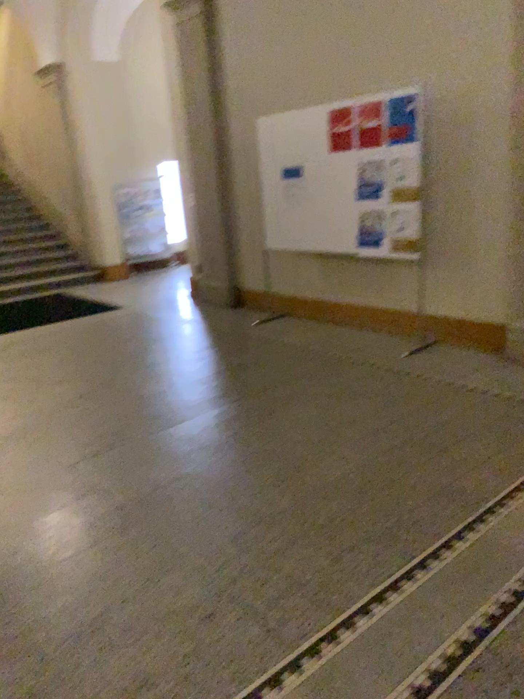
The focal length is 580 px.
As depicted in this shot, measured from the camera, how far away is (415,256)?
4520 millimetres

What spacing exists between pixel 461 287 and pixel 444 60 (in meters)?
1.64

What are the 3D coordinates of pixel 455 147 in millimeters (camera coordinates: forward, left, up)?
(4223, -1425, 1419)

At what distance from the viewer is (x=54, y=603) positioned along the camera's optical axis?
2.10 metres

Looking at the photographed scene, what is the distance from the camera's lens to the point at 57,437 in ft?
11.6

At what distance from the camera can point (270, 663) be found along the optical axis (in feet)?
5.65

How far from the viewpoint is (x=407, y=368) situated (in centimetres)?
422

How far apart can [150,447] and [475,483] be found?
1.73 meters

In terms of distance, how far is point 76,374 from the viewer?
4789 mm

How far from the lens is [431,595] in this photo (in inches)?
77.8

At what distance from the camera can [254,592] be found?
2.06 m

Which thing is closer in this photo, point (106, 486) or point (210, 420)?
point (106, 486)

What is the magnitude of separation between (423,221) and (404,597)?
324cm

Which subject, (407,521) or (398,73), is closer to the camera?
(407,521)

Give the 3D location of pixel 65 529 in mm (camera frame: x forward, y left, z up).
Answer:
(2541, 859, -826)

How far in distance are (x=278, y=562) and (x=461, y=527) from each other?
2.42 feet

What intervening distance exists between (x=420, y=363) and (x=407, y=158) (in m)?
1.51

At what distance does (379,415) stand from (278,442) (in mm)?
676

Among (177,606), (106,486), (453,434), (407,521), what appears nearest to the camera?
(177,606)

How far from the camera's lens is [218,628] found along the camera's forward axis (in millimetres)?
1902

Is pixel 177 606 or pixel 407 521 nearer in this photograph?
pixel 177 606

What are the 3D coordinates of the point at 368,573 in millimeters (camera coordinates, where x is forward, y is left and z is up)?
(2111, -393, -845)

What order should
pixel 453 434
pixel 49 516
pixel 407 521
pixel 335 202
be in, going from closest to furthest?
pixel 407 521 < pixel 49 516 < pixel 453 434 < pixel 335 202
